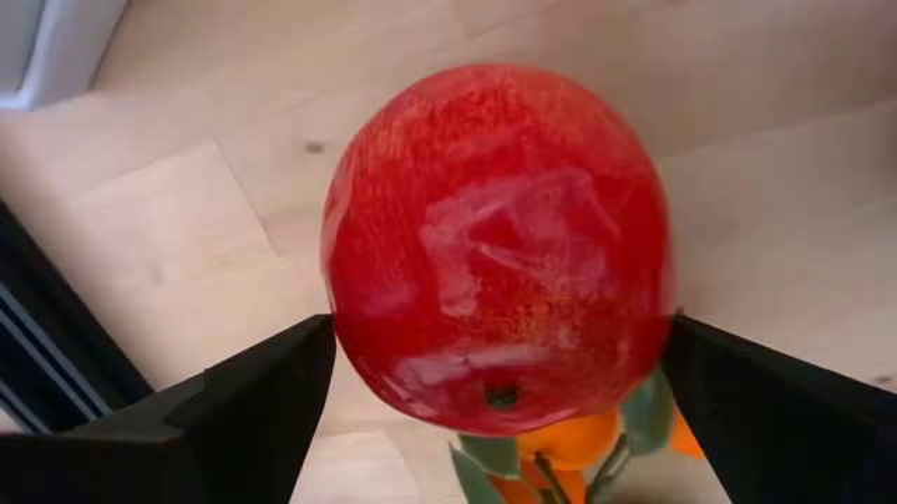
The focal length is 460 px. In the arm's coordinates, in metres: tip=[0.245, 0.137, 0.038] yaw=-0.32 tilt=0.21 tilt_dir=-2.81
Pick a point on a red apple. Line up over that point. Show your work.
Red apple: at (496, 233)
Spot straight below the gripper: (494, 335)
Error right in the image ≈ 0.001 m
Error up in the image ≈ 0.035 m
Image right, in the arm's axes = (cos(yaw), sin(yaw)) = (cos(-0.32), sin(-0.32)) = (0.949, -0.315)
Image up, in the arm's axes = (-sin(yaw), cos(yaw)) = (0.315, 0.949)
Move = error right * image right + error up * image up = 0.001 * (0.949, -0.315) + 0.035 * (0.315, 0.949) = (0.012, 0.033) m
New position = tip + move = (0.245, 0.137) + (0.012, 0.033) = (0.257, 0.170) m
Distance to move = sqrt(0.012^2 + 0.033^2) = 0.035 m
Lined up to begin with (within 0.02 m)? 0.035 >= 0.02, so no
